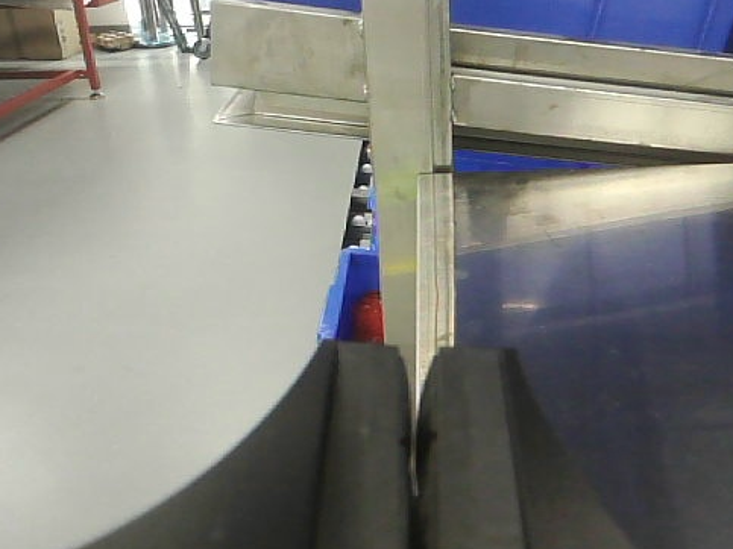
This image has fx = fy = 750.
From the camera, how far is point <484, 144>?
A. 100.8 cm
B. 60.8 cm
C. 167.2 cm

B

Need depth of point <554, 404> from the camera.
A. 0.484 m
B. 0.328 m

B

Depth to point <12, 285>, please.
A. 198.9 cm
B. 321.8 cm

A

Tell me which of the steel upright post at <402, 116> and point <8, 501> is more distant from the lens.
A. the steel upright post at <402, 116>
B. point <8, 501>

B

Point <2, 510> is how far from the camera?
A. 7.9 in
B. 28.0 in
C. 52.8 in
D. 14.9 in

C

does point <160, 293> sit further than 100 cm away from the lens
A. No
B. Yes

B

